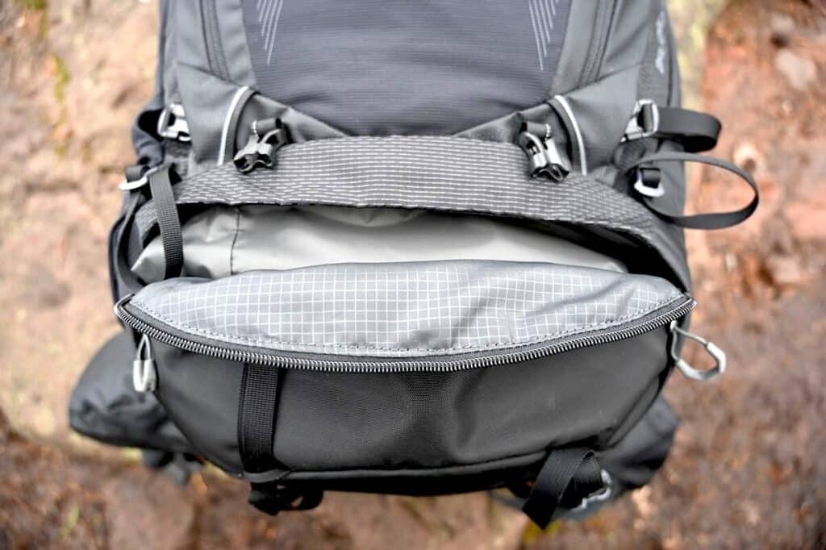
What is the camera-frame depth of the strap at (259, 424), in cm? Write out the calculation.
Opposite edges: (261, 364), (255, 473)
Real size across the line of sight ≈ 6.2 cm
Apparent size = √((261 - 255)² + (473 - 364)²) = 109 px
Focal length ≈ 550 px
Distance from the camera = focal length · real size / apparent size = 550 · 6.2 / 109 = 31.3 cm
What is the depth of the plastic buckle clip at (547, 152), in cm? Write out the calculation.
Opposite edges: (526, 122), (556, 182)
Real size across the line of sight ≈ 3.9 cm
Apparent size = √((556 - 526)² + (182 - 122)²) = 67 px
Distance from the camera = focal length · real size / apparent size = 550 · 3.9 / 67 = 32.0 cm
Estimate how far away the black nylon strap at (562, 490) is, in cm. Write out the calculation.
Opposite edges: (521, 509), (596, 460)
Real size across the line of sight ≈ 5.6 cm
Apparent size = √((596 - 521)² + (509 - 460)²) = 90 px
Distance from the camera = focal length · real size / apparent size = 550 · 5.6 / 90 = 34.2 cm
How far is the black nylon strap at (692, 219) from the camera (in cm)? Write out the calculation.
Opposite edges: (633, 184), (759, 198)
Real size across the line of sight ≈ 8.3 cm
Apparent size = √((759 - 633)² + (198 - 184)²) = 127 px
Distance from the camera = focal length · real size / apparent size = 550 · 8.3 / 127 = 35.9 cm
